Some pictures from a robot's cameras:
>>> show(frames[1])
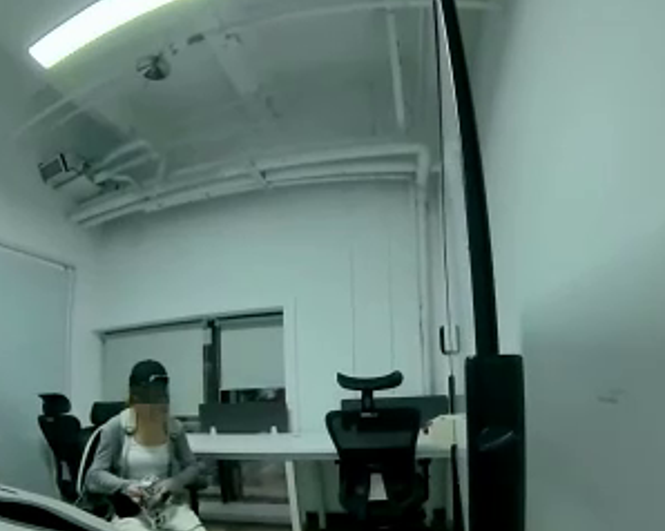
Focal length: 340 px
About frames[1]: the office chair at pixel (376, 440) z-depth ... 159 centimetres
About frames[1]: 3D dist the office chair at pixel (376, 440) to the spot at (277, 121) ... 309 centimetres
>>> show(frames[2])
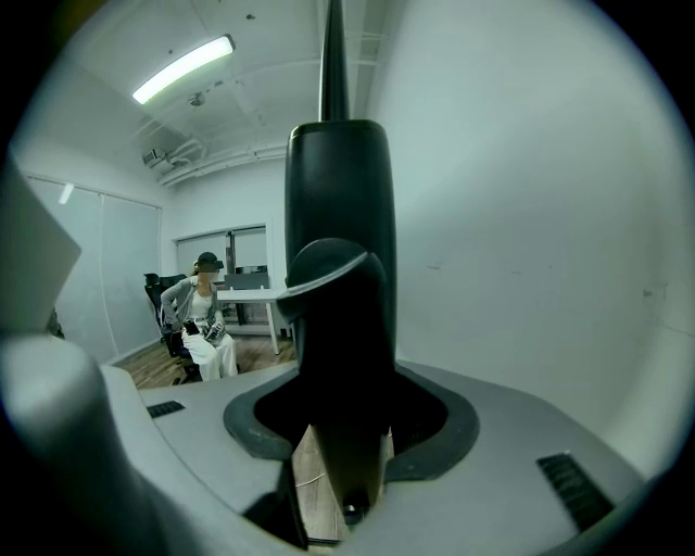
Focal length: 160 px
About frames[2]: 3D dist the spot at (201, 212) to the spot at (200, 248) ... 67 centimetres
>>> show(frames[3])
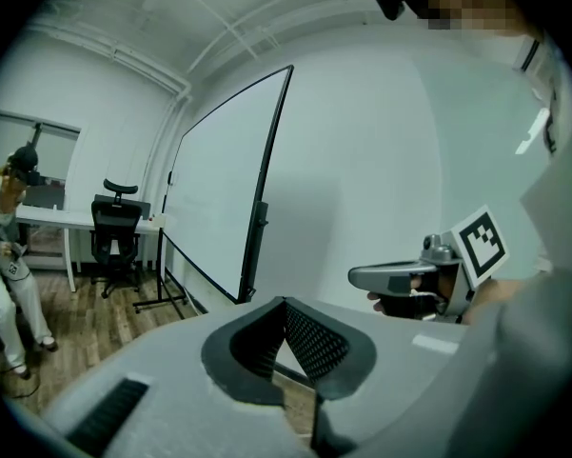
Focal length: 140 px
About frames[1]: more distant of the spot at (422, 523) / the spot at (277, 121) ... The spot at (277, 121)
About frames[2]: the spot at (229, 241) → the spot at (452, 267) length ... 318 centimetres
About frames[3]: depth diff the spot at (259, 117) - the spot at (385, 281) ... 28 centimetres
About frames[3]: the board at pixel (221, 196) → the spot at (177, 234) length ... 53 centimetres
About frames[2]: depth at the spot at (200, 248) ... 243 centimetres
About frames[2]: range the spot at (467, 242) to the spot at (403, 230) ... 62 centimetres
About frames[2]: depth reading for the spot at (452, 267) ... 59 centimetres
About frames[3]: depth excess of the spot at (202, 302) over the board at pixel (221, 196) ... 75 centimetres
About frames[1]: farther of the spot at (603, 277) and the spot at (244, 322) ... The spot at (244, 322)
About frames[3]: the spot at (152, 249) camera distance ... 170 centimetres
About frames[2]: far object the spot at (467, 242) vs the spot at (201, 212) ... The spot at (201, 212)
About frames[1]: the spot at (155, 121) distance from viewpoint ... 352 centimetres
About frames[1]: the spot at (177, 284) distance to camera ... 325 centimetres
